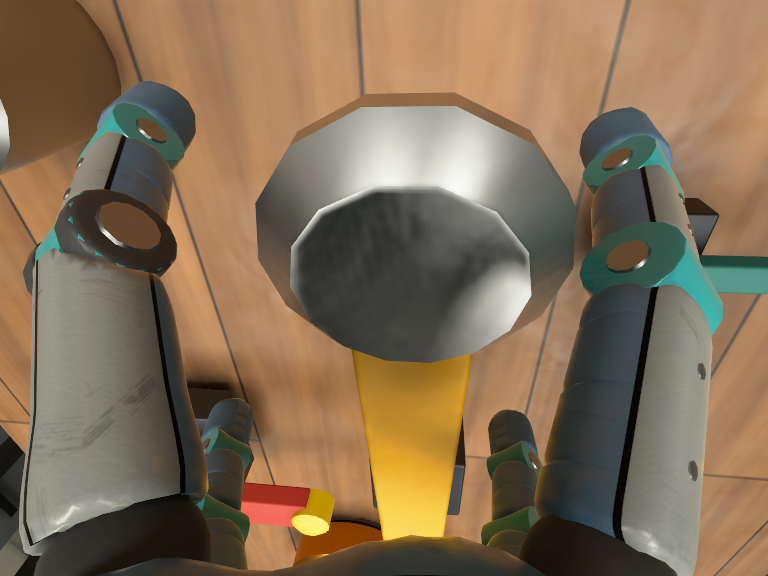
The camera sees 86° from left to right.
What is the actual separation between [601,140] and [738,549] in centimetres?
64.6

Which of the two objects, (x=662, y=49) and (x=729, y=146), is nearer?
(x=662, y=49)

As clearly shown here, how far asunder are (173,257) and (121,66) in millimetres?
267

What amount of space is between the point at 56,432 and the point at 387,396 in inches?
2.91

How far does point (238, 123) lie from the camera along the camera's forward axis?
268 mm

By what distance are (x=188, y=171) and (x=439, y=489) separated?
0.862 feet

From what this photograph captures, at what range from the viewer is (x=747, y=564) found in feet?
1.659

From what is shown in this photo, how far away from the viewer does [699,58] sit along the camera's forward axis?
0.727ft

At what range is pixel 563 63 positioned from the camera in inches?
9.04

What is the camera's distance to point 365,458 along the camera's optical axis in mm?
465

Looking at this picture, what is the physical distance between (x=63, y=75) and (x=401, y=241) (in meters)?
0.256

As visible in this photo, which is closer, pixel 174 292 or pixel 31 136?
pixel 31 136

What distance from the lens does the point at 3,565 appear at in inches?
120.02

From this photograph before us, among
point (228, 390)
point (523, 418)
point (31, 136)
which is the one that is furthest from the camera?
point (228, 390)

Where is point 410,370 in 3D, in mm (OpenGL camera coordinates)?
(6, -19, -98)

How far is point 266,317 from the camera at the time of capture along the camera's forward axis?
36.1 centimetres

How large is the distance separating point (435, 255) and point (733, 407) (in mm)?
436

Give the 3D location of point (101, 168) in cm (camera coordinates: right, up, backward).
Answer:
(-4.4, 1.9, -6.5)

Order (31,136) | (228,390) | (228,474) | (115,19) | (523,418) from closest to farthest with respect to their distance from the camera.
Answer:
(228,474), (523,418), (31,136), (115,19), (228,390)

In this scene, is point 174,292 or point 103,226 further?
point 174,292

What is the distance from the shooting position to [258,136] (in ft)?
0.890

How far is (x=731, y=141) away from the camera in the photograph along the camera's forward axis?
0.243 metres

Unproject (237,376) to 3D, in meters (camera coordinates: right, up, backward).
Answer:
(-0.145, -0.088, -0.409)
